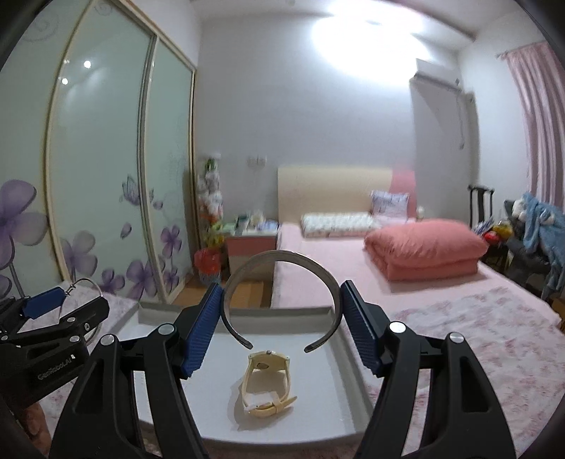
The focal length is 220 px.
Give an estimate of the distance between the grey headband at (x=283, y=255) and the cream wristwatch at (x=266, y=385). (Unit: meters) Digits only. 0.17
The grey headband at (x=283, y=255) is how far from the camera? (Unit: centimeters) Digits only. 13
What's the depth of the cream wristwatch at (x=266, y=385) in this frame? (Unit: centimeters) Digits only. 20
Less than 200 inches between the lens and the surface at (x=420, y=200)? Yes
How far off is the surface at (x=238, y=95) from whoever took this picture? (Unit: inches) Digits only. 75
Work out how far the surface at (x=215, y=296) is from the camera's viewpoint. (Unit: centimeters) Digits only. 11
